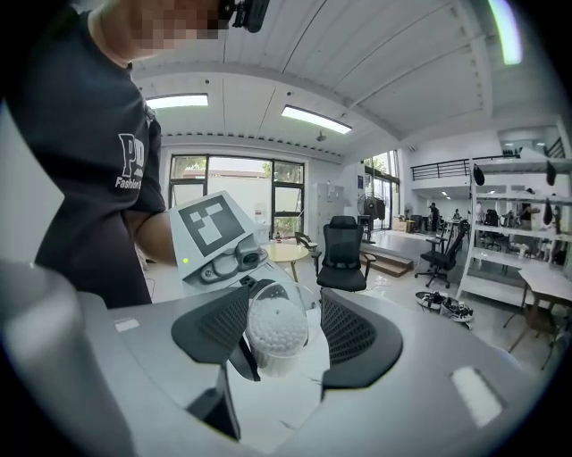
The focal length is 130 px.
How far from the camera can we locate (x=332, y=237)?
5.580 feet

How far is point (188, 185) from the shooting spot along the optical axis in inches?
111.48

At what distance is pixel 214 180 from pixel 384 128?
3.892 meters

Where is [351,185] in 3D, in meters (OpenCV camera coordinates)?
(2.198, -1.310, 4.226)

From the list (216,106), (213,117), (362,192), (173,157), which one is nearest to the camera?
(216,106)

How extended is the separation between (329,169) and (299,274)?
10.386 feet

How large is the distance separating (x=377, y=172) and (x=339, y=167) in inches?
72.83

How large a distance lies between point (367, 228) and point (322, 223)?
177.9 cm

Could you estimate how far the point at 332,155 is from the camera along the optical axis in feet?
12.243

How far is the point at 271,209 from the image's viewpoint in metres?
3.611

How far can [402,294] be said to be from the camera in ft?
4.638

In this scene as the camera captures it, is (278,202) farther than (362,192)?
No

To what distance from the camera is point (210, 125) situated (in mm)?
2149

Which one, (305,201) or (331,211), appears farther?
(305,201)

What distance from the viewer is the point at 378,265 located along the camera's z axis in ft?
7.504

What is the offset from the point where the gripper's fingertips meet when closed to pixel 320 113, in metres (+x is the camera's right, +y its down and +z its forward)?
(0.604, -2.008, 1.864)

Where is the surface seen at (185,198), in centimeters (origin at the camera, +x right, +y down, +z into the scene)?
(-249.4, -62.3, 285.1)

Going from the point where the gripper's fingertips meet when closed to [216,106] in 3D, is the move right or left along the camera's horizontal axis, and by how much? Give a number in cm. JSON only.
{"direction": "left", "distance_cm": 114.0}

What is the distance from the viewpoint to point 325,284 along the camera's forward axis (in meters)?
1.242

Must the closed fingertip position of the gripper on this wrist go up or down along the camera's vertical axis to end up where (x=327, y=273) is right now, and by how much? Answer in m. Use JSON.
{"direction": "down", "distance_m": 0.521}

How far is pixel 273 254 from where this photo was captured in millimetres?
1308

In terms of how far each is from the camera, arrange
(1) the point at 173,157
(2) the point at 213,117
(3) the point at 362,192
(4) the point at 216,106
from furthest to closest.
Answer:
(3) the point at 362,192, (1) the point at 173,157, (2) the point at 213,117, (4) the point at 216,106

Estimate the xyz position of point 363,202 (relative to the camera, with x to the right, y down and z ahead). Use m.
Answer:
(2.646, -0.750, 4.278)

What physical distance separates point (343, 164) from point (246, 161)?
2.920 meters

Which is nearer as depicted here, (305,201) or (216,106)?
(216,106)

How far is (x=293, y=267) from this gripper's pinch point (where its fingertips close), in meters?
1.435

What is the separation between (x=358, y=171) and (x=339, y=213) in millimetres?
2080
